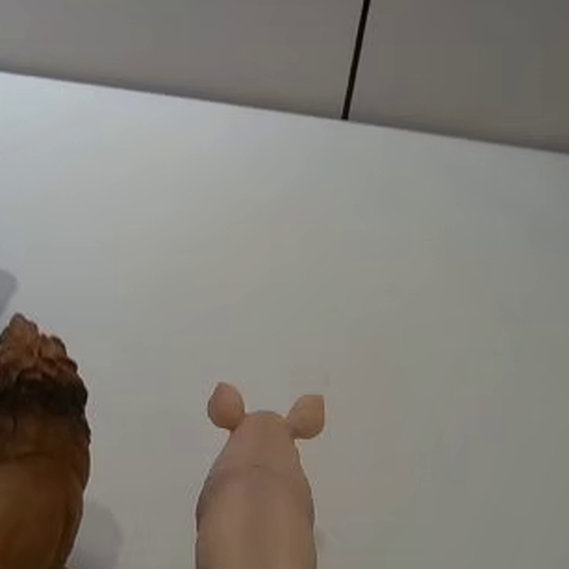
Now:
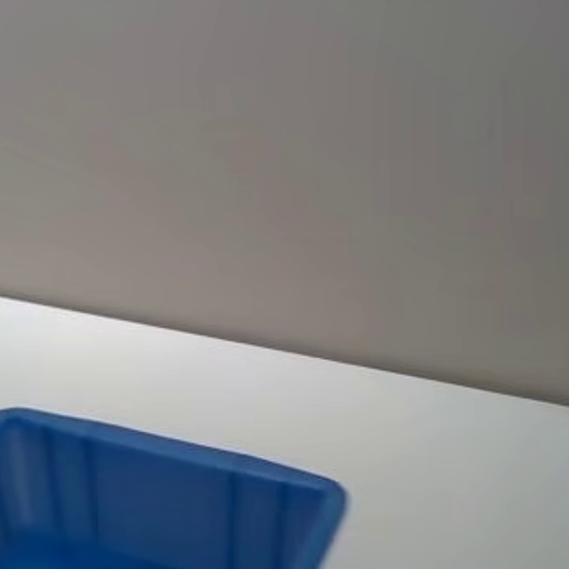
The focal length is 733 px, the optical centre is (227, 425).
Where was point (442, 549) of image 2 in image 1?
[127, 230]
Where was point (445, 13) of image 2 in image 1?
out of view
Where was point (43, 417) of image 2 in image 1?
out of view
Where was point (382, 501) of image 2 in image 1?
[69, 193]
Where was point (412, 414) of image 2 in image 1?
[114, 118]
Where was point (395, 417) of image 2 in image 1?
[95, 121]
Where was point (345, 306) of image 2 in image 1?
[43, 9]
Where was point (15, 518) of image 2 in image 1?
out of view
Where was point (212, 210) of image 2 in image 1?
out of view
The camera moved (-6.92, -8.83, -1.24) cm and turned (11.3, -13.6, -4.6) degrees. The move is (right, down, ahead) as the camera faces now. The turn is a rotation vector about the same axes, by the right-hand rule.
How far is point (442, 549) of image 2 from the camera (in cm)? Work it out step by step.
Same point in image 1: (127, 230)
Lens distortion: small
With the camera's turn undone = (127, 230) rotated by (-11.3, 13.6, 4.6) degrees = (312, 379)
Parallax in y = 379 - 549 = -170 px
Pixels from centre = 379 - 425 = -46 px
Depth = (focal length × move down - pixels from centre × move ahead) / parallax = (733 × (-8.83) - (-46) × (-1.24)) / (-170) = (-6472.39 - 57.04) / (-170) = -6529.43 / (-170) = 38.4 cm
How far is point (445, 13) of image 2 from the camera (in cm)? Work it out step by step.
Same point in image 1: out of view, so can't triangulate
Estimated depth ≈ 42.3 cm
